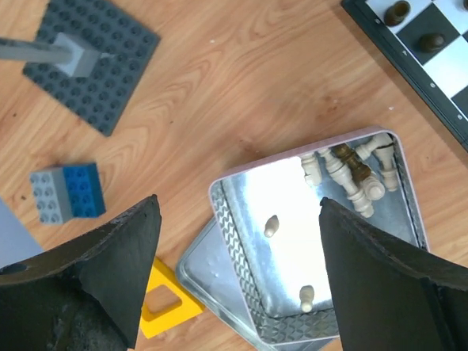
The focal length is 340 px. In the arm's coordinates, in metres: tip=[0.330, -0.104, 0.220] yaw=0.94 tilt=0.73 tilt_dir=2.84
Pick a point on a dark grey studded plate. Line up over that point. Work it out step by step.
Dark grey studded plate: pixel (116, 72)
Where the gripper would land: (296, 141)
Error right in the picture ≈ -0.190 m
Error up in the picture ≈ 0.067 m
Picture right, in the arm's axes = (cos(yaw), sin(yaw)) = (cos(0.94), sin(0.94)) = (0.590, 0.808)
Picture up, in the arm's axes = (-sin(yaw), cos(yaw)) = (-0.808, 0.590)
Move = error right · picture right + error up · picture up = -0.190 · (0.590, 0.808) + 0.067 · (-0.808, 0.590) = (-0.166, -0.114) m
Target = tip + move = (0.330, -0.104) + (-0.166, -0.114) = (0.164, -0.218) m
Length of the move = √((-0.166)² + (-0.114)²) = 0.201 m
Lined up to begin with (within 0.02 m)? 0.201 ≥ 0.02, so no
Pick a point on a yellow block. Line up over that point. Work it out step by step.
Yellow block: pixel (166, 299)
Where the gripper would land: (296, 141)
Error right in the picture ≈ -0.153 m
Error up in the picture ≈ -0.209 m
Picture right, in the arm's axes = (cos(yaw), sin(yaw)) = (cos(0.94), sin(0.94)) = (0.590, 0.808)
Picture up, in the arm's axes = (-sin(yaw), cos(yaw)) = (-0.808, 0.590)
Move = error right · picture right + error up · picture up = -0.153 · (0.590, 0.808) + (-0.209) · (-0.808, 0.590) = (0.079, -0.247) m
Target = tip + move = (0.330, -0.104) + (0.079, -0.247) = (0.409, -0.351) m
Length of the move = √(0.079² + (-0.247)²) = 0.259 m
Lined up to begin with (within 0.02 m)? 0.259 ≥ 0.02, so no
